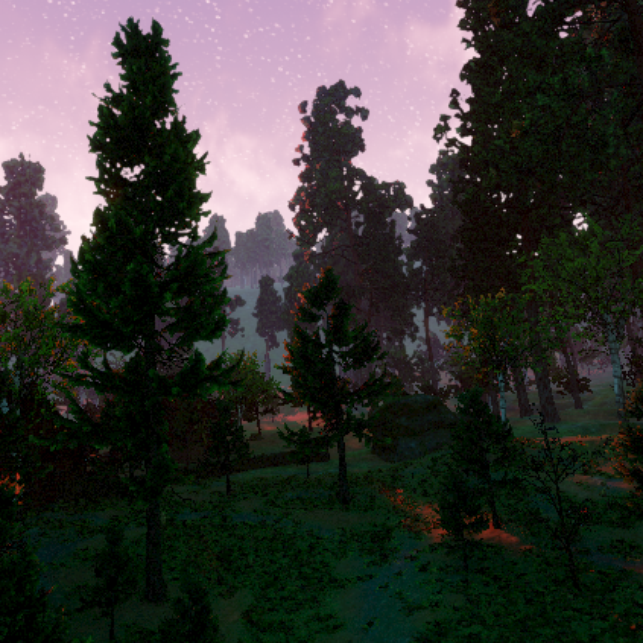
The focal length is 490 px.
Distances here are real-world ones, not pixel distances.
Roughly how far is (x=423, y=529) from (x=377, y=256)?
52.0 m

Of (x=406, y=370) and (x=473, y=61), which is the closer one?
(x=473, y=61)

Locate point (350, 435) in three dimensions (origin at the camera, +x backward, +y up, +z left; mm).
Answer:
(-55102, -12472, -2741)

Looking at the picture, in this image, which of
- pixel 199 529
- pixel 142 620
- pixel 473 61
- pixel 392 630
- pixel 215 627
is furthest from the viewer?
pixel 473 61

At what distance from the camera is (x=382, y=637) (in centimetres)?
1611

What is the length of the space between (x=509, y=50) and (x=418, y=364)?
43824mm

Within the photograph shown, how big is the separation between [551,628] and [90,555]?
18.8 metres

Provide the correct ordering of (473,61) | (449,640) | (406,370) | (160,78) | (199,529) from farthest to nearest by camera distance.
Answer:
(406,370) → (473,61) → (199,529) → (160,78) → (449,640)

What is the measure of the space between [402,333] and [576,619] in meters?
58.1

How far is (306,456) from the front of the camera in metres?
38.0

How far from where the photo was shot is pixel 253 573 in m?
22.0

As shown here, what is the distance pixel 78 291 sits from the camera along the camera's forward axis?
691 inches

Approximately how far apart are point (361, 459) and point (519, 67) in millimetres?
36641

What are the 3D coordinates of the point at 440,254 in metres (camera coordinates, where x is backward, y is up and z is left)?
(-69.86, 9.47, -15.84)

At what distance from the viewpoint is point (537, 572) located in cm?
1835

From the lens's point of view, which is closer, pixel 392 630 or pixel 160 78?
pixel 392 630

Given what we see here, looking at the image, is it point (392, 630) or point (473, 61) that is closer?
point (392, 630)

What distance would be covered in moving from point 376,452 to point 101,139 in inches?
1300

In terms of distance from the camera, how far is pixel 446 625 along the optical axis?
51.7 feet

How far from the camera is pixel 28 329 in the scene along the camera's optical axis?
26647mm

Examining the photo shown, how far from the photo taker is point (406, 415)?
40075mm

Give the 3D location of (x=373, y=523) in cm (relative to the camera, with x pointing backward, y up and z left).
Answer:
(-2696, -1074, -252)

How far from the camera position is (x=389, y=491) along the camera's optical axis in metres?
31.3
